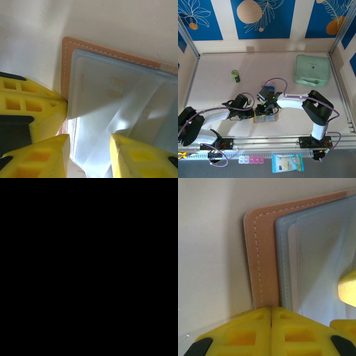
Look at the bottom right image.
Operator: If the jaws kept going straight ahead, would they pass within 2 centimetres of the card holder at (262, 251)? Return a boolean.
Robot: False
